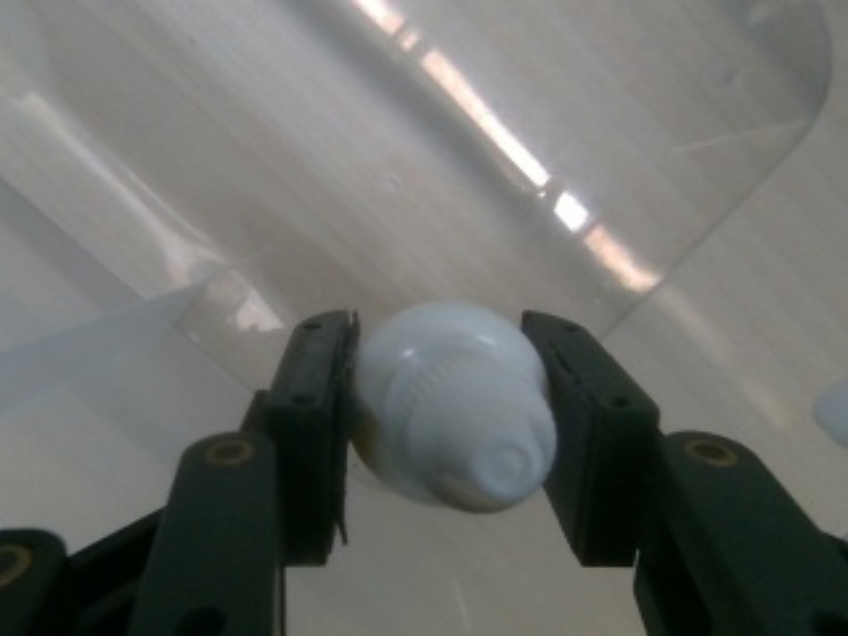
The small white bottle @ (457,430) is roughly 25 millimeters across.
